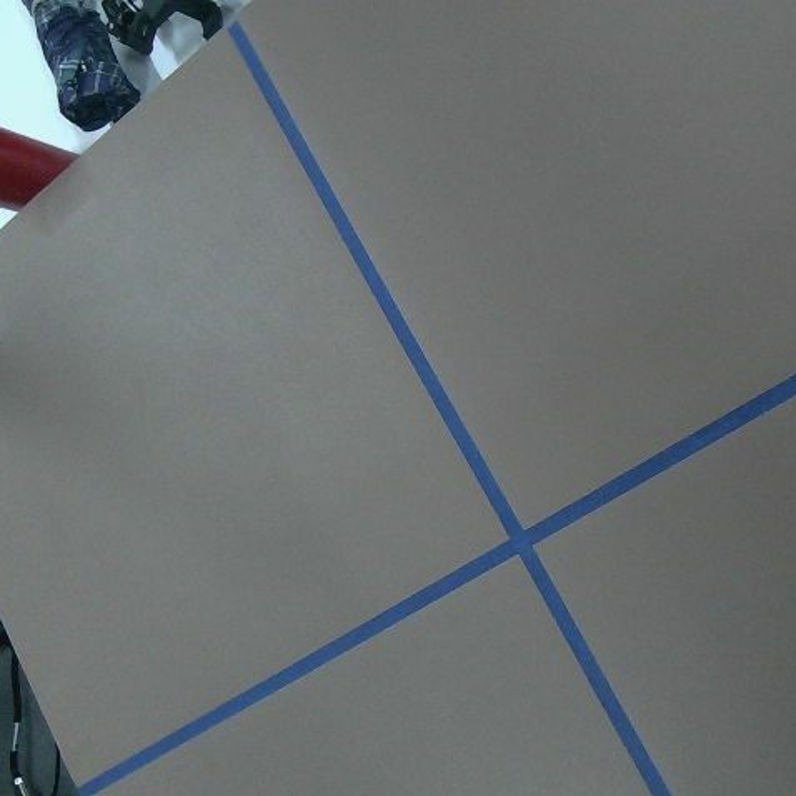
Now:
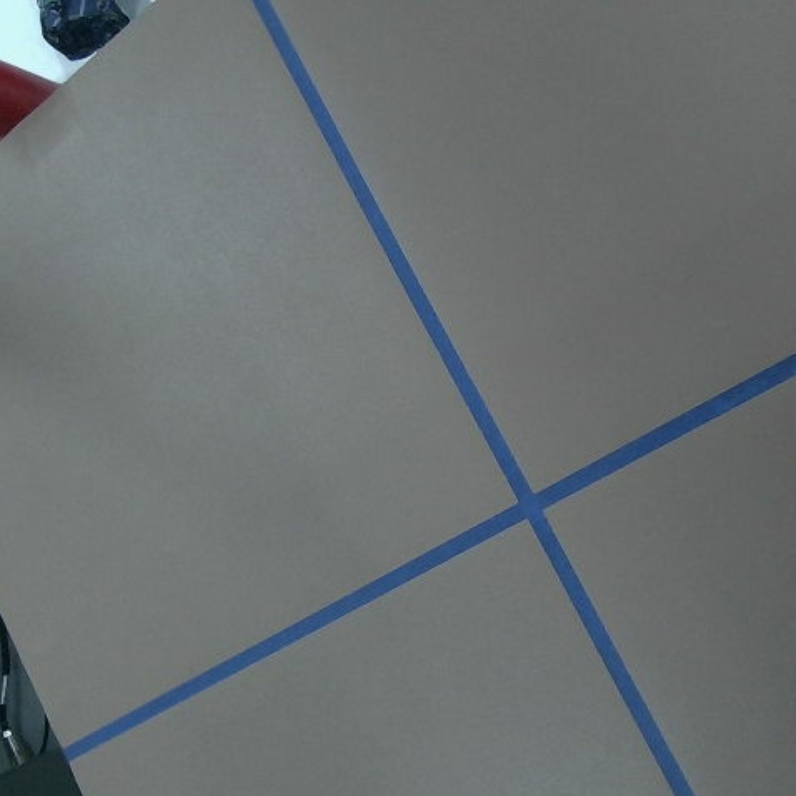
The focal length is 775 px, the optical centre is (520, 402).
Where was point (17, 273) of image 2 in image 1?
[36, 332]
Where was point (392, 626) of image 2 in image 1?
[392, 662]
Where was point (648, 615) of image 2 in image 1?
[635, 645]
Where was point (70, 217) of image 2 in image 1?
[86, 279]
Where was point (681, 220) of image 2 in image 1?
[654, 271]
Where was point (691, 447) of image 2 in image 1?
[670, 483]
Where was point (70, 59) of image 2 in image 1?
[85, 130]
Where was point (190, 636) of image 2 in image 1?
[200, 676]
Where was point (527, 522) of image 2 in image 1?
[518, 557]
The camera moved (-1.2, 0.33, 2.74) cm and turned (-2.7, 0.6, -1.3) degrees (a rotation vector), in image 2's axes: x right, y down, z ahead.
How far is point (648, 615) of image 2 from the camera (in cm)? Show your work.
In image 1: (635, 645)
Lens distortion: small
Corrected for the turn = (635, 645) rotated by (2.7, -0.6, 1.3) degrees = (620, 608)
Parallax in x = 620 - 648 = -28 px
Pixels from centre = 620 - 520 = 100 px
Depth = (focal length * move right - pixels from centre * move ahead) / parallax = (775 * (-1.2) - 100 * 2.74) / (-28) = (-930 - 274) / (-28) = -1204 / (-28) = 43.0 cm
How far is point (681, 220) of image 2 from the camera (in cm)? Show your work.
In image 1: (654, 271)
Lens distortion: small
Corrected for the turn = (654, 271) rotated by (2.7, -0.6, 1.3) degrees = (650, 236)
Parallax in x = 650 - 681 = -31 px
Pixels from centre = 650 - 520 = 130 px
Depth = (focal length * move right - pixels from centre * move ahead) / parallax = (775 * (-1.2) - 130 * 2.74) / (-31) = (-930 - 356.2) / (-31) = -1286.2 / (-31) = 41.5 cm
